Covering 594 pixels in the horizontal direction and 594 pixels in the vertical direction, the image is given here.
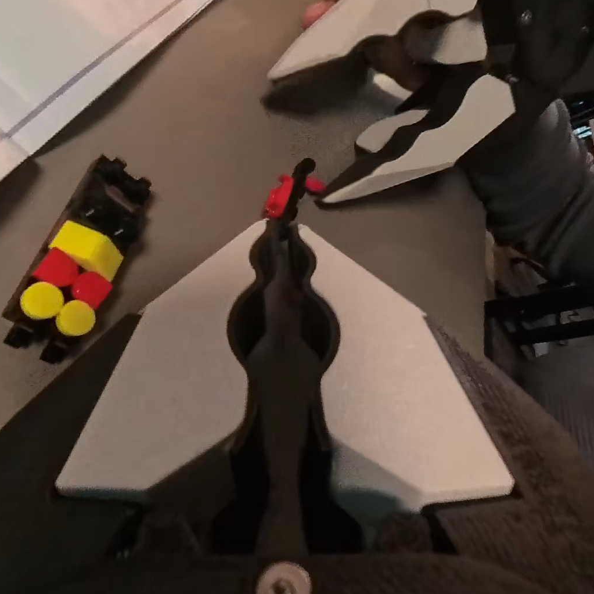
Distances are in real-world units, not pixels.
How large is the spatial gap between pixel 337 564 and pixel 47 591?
31 millimetres

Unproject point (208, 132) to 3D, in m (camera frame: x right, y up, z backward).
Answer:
(-0.032, 0.059, -0.164)

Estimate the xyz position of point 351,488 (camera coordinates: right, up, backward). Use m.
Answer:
(0.008, -0.028, -0.072)

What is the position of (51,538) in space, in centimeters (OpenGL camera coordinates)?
(-3.1, -3.0, -6.0)

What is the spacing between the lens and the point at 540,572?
5.8cm

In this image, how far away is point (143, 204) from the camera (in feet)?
0.42

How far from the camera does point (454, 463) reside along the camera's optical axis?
0.07 metres

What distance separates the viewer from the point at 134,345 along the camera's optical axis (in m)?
0.09

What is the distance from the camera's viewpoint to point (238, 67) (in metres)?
0.18

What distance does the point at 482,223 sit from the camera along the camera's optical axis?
0.40m

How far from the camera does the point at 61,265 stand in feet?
0.34

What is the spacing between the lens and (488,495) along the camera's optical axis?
0.07 metres

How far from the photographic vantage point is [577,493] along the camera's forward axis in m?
0.07
